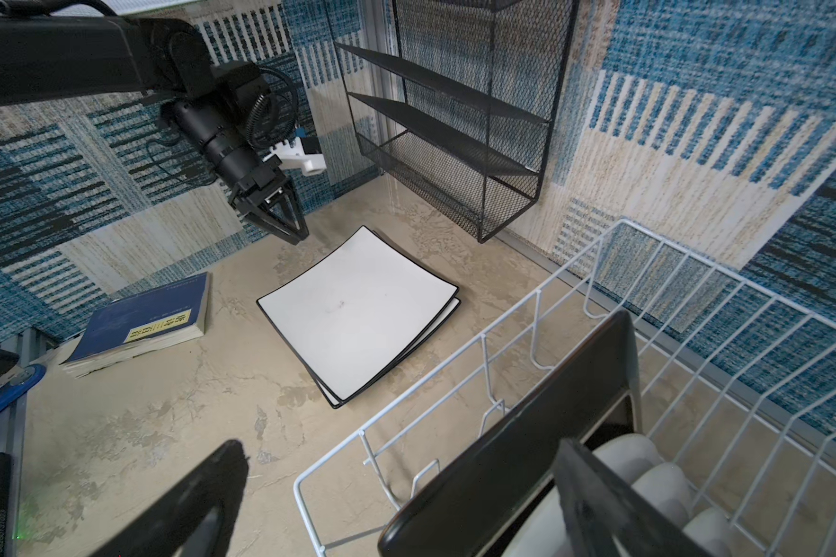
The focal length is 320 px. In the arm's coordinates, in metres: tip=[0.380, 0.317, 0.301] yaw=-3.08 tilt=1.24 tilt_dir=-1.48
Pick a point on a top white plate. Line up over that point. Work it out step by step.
Top white plate: at (363, 302)
Spot straight below the gripper: (410, 518)
Error right in the image: about -0.071 m
Error up in the image: about 0.284 m
Image right, in the arm's axes = (cos(yaw), sin(yaw)) = (cos(-3.08), sin(-3.08)) = (-0.998, -0.062)
Image up, in the arm's axes = (-sin(yaw), cos(yaw)) = (0.062, -0.998)
Move = error right * image right + error up * image up = -0.071 * (-0.998, -0.062) + 0.284 * (0.062, -0.998) = (0.088, -0.279) m
Goal = tip + move = (0.380, 0.317) + (0.088, -0.279) = (0.468, 0.038) m
Length of the move = sqrt(0.088^2 + (-0.279)^2) = 0.293 m
Already lined up (within 0.02 m)? 0.293 >= 0.02, so no
